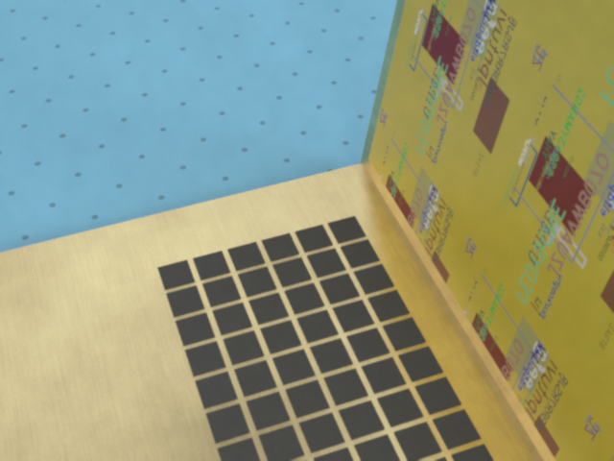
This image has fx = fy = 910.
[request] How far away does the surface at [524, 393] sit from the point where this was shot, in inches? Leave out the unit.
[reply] 15.8
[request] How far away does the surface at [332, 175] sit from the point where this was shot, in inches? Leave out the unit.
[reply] 20.7
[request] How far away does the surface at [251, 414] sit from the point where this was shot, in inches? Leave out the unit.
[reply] 16.2
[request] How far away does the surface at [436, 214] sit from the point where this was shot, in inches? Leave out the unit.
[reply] 17.9
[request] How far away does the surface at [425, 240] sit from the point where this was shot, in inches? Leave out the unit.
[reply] 18.5
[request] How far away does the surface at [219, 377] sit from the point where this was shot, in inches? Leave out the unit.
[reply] 16.7
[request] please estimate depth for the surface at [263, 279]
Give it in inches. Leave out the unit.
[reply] 18.4
